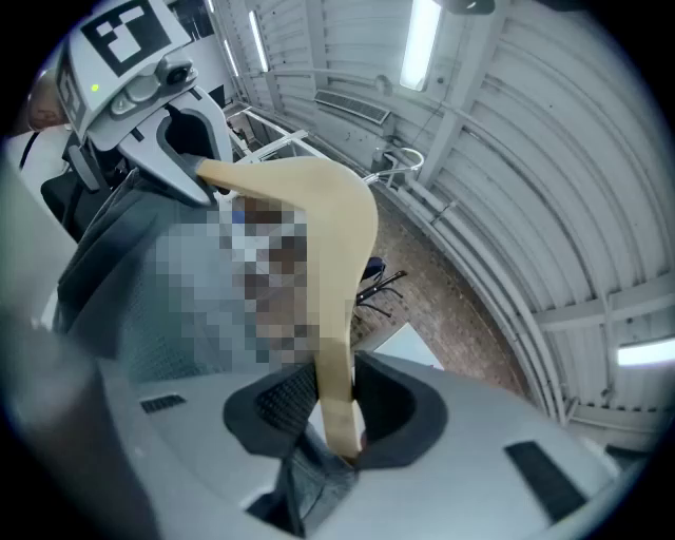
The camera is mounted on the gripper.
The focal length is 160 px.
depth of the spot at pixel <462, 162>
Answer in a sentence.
The distance between the camera and the spot at pixel <462, 162> comes out to 1.07 m.

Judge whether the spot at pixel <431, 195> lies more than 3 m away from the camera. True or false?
False.

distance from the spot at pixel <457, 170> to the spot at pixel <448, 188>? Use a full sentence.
The vector from the spot at pixel <457, 170> to the spot at pixel <448, 188> has a length of 0.23 m.

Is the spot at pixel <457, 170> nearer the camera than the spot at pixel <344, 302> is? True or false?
False.

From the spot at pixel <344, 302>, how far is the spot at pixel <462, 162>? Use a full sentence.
The estimated distance from the spot at pixel <462, 162> to the spot at pixel <344, 302> is 1.78 m.

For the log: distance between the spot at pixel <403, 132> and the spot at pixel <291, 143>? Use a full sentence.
Measured point to point, the spot at pixel <403, 132> and the spot at pixel <291, 143> are 1.18 m apart.

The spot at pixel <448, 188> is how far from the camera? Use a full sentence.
Seen from the camera, the spot at pixel <448, 188> lies at a depth of 1.36 m.

